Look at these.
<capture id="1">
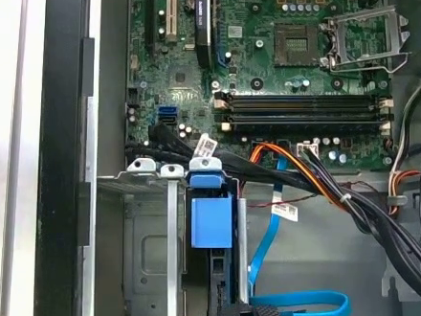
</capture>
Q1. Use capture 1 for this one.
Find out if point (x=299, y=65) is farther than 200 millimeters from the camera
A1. Yes.

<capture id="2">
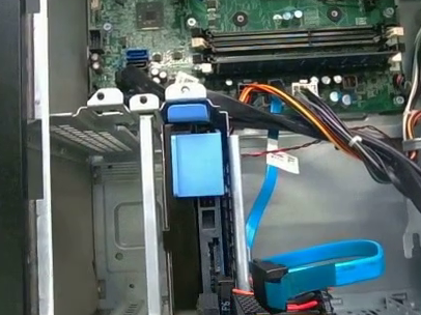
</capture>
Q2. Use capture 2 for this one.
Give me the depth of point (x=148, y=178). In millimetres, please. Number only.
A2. 177

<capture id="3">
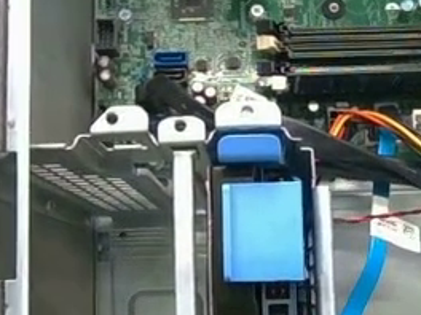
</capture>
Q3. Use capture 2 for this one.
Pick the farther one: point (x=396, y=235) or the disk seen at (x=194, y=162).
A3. point (x=396, y=235)

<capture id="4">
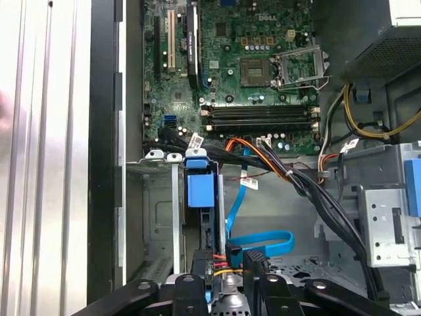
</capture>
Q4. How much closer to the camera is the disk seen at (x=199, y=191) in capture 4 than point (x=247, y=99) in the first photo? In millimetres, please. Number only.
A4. 137

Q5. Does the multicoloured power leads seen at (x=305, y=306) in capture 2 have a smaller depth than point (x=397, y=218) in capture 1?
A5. Yes.

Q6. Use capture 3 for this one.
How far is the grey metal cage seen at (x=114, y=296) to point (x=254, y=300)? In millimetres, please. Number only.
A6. 172

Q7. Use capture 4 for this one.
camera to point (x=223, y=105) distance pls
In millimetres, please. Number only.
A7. 371

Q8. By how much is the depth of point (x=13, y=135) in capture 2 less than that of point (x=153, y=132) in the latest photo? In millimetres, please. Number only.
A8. 208

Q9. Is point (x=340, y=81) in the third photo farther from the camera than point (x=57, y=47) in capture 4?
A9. No.

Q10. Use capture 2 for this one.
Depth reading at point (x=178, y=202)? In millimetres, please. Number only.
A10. 179

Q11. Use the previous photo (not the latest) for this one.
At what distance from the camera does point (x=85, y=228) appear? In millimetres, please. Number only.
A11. 314

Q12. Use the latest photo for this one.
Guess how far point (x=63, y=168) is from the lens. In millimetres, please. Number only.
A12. 383

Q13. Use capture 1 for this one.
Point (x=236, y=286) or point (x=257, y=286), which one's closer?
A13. point (x=236, y=286)

